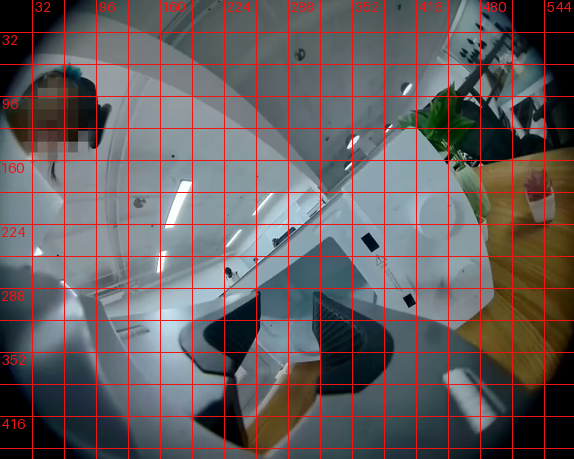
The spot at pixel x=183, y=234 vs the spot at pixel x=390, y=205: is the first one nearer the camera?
no
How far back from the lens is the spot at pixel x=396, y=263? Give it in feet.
0.4 feet
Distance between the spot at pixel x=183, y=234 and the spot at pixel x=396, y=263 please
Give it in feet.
13.8 feet
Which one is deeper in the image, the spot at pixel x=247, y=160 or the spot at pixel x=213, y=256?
the spot at pixel x=213, y=256
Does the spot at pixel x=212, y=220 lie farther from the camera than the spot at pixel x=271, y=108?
yes
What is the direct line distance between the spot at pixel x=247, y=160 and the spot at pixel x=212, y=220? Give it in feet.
6.6 feet
